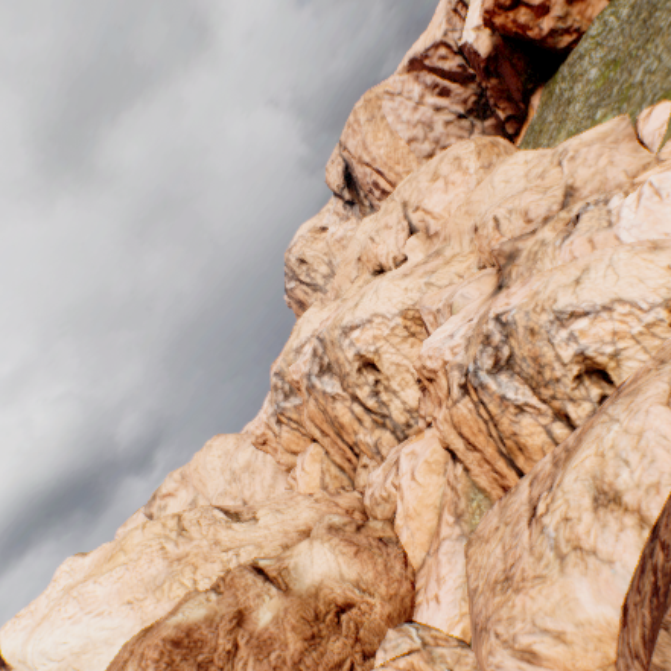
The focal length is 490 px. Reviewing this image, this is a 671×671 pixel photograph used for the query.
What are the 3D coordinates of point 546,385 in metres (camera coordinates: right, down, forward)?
(9.12, 2.14, 20.09)

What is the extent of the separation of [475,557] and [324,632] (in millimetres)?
20312

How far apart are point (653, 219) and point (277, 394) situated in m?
49.8

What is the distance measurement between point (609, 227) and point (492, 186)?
2189 cm

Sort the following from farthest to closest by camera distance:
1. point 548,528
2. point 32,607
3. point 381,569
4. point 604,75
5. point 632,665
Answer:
point 604,75 > point 32,607 > point 381,569 > point 548,528 > point 632,665

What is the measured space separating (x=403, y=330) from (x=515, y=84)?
36873mm

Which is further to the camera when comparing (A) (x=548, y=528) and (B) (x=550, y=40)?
(B) (x=550, y=40)

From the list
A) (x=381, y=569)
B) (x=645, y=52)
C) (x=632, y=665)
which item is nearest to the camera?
(x=632, y=665)

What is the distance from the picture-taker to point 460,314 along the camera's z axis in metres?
34.7

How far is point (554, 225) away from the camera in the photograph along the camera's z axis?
29534 millimetres

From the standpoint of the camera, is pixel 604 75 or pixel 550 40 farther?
pixel 550 40

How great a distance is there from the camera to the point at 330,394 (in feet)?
155

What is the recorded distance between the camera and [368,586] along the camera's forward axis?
26.5 m

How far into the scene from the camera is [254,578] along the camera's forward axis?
2579cm

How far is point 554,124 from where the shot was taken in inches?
1811

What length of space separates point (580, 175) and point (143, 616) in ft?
128

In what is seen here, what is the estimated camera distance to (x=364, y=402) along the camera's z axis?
145 ft

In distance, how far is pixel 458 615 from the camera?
24453mm

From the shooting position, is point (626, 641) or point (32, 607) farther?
point (32, 607)

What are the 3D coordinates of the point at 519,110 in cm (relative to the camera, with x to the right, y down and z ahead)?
(2348, -2846, 5975)

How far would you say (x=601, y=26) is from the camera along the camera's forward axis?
4258 cm

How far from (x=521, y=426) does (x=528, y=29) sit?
4771cm

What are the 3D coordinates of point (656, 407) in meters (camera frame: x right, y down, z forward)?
(3.31, 0.73, 4.72)
